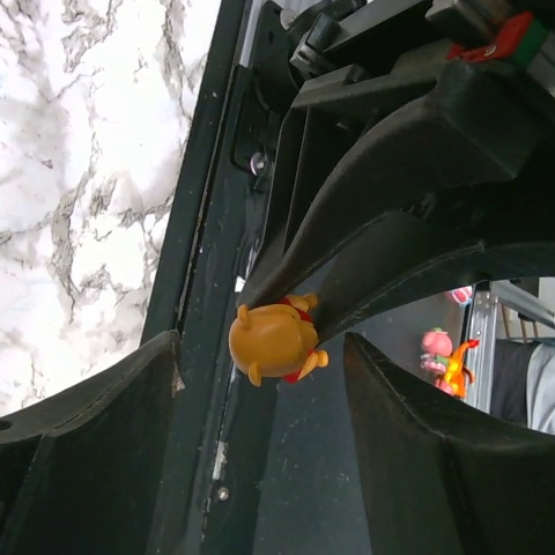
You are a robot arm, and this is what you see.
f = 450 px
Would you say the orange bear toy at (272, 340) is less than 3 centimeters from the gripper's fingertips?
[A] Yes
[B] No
[A] Yes
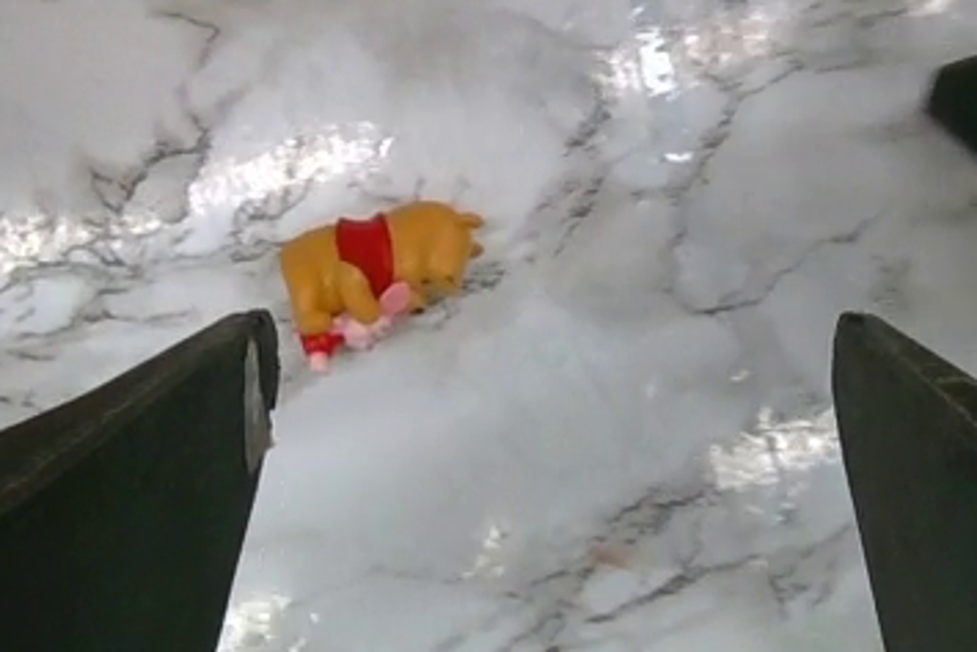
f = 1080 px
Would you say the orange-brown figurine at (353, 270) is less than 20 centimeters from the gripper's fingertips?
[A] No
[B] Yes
[B] Yes
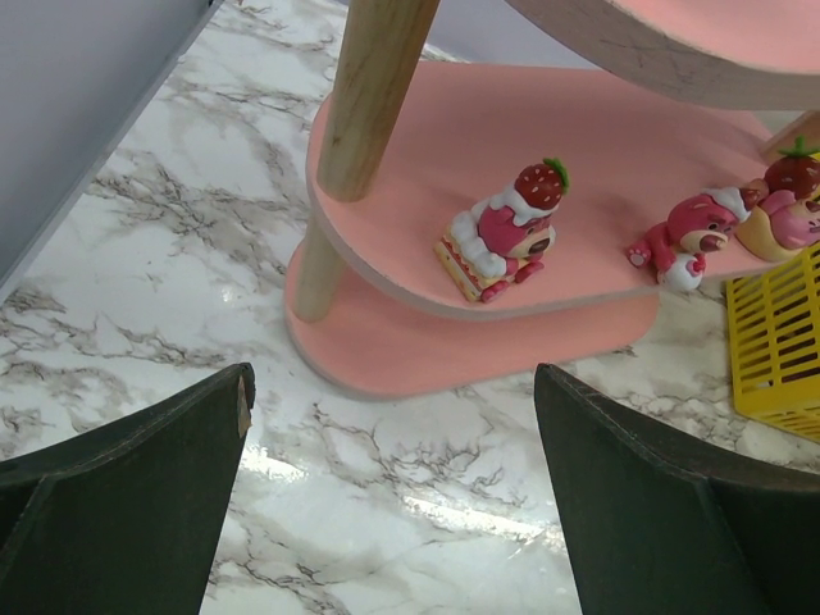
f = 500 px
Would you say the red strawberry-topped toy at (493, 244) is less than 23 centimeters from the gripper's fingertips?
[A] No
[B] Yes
[B] Yes
